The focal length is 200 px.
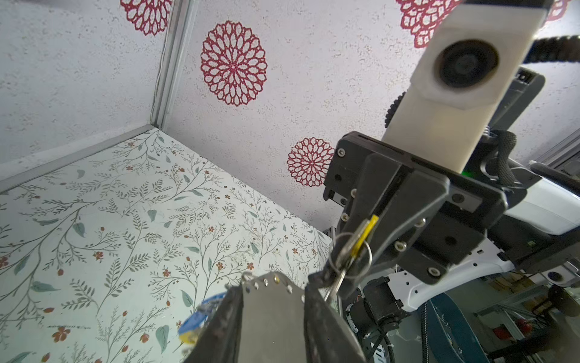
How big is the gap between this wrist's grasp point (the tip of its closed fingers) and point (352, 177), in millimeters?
103

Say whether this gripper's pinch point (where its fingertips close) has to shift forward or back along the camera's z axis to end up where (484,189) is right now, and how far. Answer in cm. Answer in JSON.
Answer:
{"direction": "forward", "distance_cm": 2.6}

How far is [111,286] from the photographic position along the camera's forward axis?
1.086ft

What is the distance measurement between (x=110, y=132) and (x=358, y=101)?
69.8 centimetres

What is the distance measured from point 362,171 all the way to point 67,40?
1.770 ft

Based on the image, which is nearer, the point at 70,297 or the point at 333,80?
the point at 70,297

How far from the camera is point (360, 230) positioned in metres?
0.10

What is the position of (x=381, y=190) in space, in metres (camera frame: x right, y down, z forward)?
(0.063, 0.006, 0.118)

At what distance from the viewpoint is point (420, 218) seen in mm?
110

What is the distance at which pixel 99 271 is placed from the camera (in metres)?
0.34

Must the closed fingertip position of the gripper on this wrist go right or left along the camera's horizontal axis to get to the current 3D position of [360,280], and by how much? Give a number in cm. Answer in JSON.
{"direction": "right", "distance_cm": 4.2}

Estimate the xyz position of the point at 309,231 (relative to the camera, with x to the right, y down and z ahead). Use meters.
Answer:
(0.124, 0.165, 0.693)

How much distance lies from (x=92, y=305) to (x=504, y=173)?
1.727 feet

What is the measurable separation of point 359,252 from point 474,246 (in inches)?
3.51

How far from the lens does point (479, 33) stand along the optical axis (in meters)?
0.08

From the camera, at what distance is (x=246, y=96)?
2.094ft

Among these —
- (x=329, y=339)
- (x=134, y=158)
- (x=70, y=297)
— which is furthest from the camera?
(x=134, y=158)

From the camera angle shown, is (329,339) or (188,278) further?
(188,278)

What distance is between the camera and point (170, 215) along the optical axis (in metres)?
0.47

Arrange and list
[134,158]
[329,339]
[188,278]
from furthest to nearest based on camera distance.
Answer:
1. [134,158]
2. [188,278]
3. [329,339]

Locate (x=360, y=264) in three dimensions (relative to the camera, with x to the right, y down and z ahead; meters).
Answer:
(0.040, 0.036, 0.092)

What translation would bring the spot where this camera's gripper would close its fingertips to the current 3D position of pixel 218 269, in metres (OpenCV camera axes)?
(-0.115, 0.131, 0.346)

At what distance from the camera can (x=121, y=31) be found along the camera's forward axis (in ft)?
1.48

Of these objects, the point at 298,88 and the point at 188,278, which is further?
the point at 298,88

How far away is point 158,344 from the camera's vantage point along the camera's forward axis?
31.0cm

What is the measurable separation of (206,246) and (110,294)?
18.0cm

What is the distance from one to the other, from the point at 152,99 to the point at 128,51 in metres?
0.18
